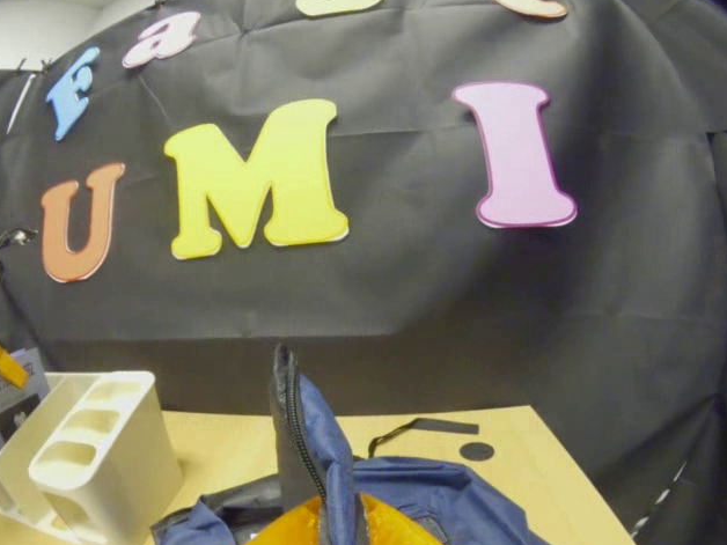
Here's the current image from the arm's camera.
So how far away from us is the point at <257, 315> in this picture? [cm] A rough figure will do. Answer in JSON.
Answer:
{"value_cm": 67}
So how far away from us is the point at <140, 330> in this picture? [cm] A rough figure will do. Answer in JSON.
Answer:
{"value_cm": 71}
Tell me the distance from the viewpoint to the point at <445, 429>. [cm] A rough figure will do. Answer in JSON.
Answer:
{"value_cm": 59}
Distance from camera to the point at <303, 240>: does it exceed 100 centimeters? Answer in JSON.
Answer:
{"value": false}
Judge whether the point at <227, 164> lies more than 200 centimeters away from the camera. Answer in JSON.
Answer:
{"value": false}
